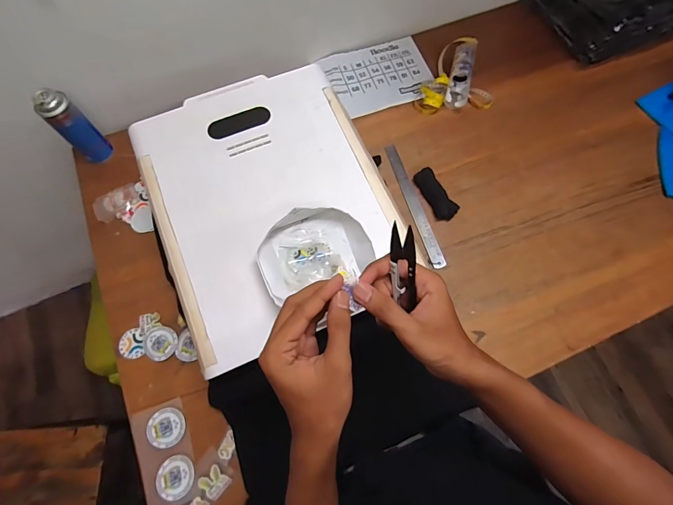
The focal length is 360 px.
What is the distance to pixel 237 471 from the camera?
0.636 metres

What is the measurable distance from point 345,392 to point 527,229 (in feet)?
2.225

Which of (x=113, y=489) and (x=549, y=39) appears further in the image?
(x=113, y=489)

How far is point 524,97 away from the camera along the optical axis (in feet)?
3.135

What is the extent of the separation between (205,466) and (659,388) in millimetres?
1776

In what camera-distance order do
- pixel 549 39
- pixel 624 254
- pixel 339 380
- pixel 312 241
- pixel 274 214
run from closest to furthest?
pixel 339 380
pixel 312 241
pixel 274 214
pixel 624 254
pixel 549 39

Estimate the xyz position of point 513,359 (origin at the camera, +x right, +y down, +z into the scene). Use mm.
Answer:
(354, 215, 712)

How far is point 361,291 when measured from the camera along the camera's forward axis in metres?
0.321

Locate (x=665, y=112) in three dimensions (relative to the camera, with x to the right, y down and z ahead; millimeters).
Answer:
(841, -358, 908)

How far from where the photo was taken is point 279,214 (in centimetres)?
66.6

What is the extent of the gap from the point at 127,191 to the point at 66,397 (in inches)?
44.92

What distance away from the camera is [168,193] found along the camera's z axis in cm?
64.0

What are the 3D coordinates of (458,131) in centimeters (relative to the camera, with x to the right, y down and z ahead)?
(30.0, -29.8, 87.7)

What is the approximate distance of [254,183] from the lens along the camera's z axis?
67.2 cm

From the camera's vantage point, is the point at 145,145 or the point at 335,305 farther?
the point at 145,145

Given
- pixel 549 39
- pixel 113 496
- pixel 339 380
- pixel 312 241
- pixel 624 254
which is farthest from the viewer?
pixel 113 496

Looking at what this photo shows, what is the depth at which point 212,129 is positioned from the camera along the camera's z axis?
0.686m

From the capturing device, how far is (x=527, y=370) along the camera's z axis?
70.1 cm

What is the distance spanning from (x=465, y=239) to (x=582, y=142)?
455 mm

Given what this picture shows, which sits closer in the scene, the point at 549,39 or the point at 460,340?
the point at 460,340

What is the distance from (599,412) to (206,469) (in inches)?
59.78

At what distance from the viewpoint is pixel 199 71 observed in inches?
38.32

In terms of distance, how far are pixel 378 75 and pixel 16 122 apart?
1420mm
